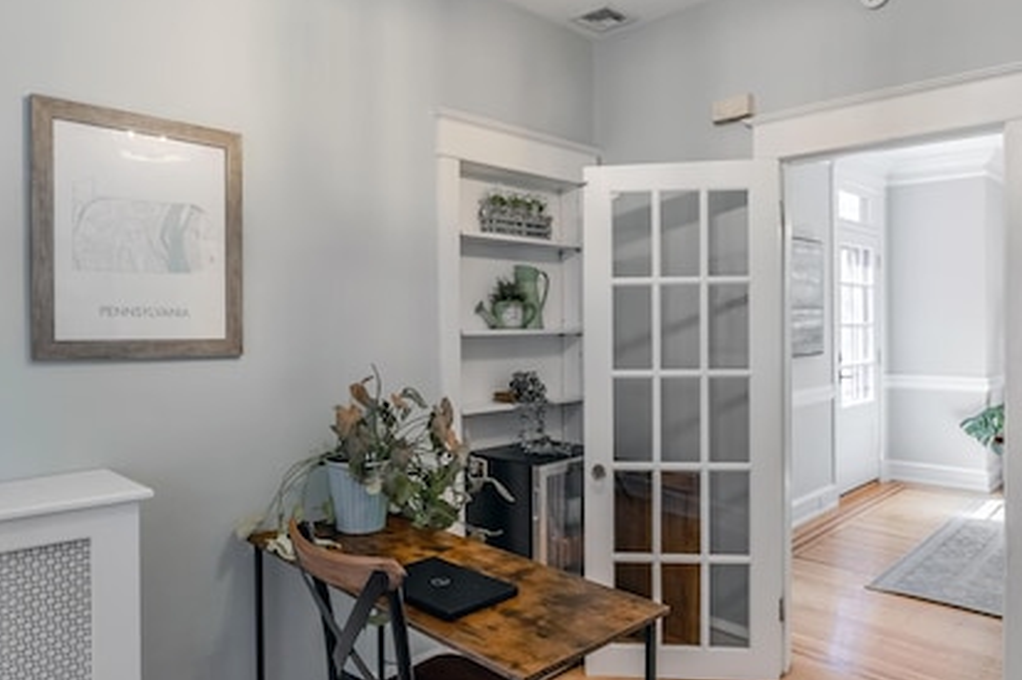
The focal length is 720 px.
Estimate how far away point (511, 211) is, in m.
3.156
